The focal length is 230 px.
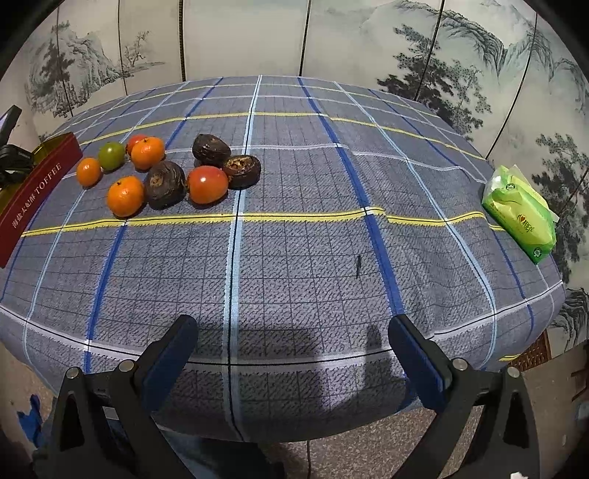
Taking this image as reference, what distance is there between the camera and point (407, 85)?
0.663 m

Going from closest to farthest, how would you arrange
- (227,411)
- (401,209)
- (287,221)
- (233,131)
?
1. (227,411)
2. (287,221)
3. (401,209)
4. (233,131)

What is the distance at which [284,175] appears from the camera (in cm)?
20.8

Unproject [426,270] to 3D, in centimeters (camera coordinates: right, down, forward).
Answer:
(10.4, 1.5, 15.5)

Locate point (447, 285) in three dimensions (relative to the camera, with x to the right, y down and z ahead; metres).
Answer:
(0.124, 0.028, 0.151)

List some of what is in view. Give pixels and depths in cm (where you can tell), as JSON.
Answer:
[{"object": "painted folding screen", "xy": [239, 37]}, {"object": "green tissue pack", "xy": [521, 213]}, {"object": "red tomato", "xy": [207, 185], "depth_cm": 16.1}, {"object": "green fruit", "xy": [111, 156], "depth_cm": 18.7}, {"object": "red outer wall", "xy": [33, 188]}, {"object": "table", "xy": [295, 238], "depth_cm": 16.6}]

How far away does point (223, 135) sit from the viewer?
9.93 inches

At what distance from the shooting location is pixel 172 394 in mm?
94

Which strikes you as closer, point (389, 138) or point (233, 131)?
point (233, 131)

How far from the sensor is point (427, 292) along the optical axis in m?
0.144

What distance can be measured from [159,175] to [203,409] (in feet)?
0.584

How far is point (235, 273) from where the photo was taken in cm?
14.5

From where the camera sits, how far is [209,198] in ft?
0.550

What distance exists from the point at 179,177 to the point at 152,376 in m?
0.157

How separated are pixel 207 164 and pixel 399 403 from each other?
25.2 centimetres

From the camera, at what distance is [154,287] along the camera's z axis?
0.132 meters

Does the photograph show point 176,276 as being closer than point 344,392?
No

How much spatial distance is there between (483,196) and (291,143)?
0.283 meters
